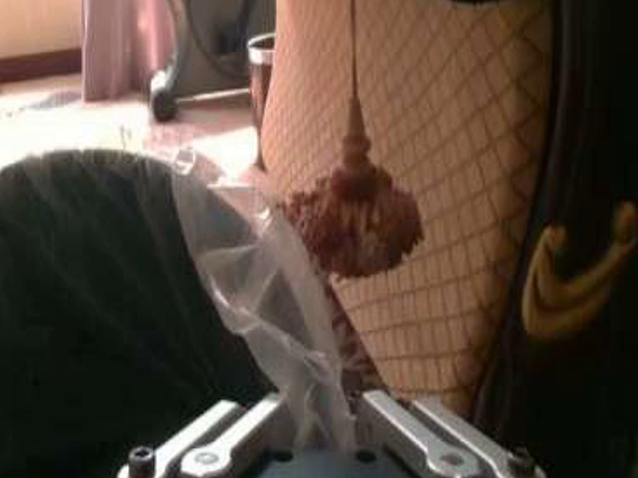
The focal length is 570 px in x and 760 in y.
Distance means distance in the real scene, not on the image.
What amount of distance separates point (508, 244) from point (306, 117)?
0.555 metres

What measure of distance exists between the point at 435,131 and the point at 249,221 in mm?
437

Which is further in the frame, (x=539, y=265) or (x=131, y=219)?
(x=539, y=265)

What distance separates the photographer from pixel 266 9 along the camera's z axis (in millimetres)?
2086

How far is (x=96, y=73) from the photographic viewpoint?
2233mm

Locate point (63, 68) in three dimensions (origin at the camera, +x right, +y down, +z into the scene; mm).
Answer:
(-1256, -626, 2665)

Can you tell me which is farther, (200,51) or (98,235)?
(200,51)

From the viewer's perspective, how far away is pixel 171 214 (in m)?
0.214

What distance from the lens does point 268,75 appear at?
1.445 metres

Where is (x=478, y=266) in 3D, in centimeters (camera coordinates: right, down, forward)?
(15.0, 1.9, 54.7)

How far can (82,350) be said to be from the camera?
20.6 cm

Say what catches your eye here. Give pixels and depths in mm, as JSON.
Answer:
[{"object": "pale plastic liner", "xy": [245, 272], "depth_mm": 206}, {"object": "tassel", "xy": [353, 218], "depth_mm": 415}]

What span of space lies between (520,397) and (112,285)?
0.436 meters

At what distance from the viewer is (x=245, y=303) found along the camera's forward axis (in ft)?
0.665

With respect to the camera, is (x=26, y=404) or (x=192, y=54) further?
(x=192, y=54)

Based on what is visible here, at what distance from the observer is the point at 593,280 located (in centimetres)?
51.6

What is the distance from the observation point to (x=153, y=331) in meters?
0.211

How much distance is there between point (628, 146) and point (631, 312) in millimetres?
130
